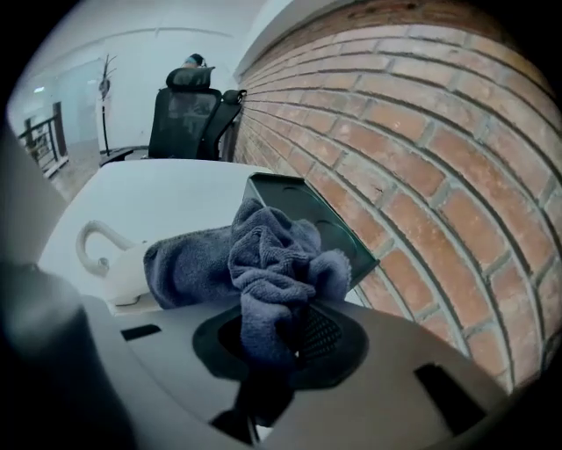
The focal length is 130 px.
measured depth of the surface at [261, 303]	0.07 meters
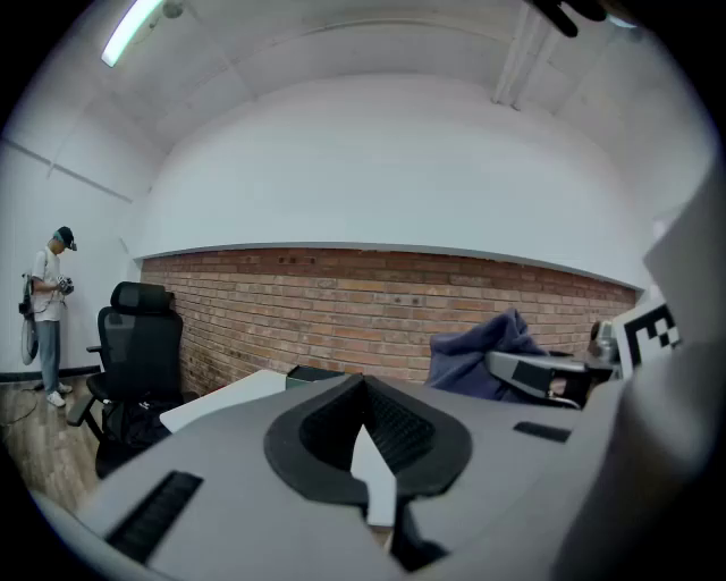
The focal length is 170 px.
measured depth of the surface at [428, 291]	0.80 meters
